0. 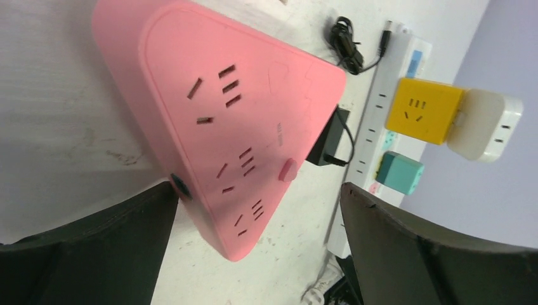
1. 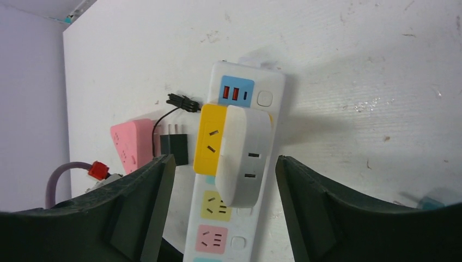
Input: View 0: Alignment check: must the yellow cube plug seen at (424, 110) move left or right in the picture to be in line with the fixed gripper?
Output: left
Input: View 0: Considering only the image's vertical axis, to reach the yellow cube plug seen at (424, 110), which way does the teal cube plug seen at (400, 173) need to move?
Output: up
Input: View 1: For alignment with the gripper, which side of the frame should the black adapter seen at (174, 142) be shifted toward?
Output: right
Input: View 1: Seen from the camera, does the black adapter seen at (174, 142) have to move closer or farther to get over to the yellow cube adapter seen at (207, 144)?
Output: closer
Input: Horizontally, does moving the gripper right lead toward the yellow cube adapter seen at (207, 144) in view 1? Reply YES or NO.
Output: NO
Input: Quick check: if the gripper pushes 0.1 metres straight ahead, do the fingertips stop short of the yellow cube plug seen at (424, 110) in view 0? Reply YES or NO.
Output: YES
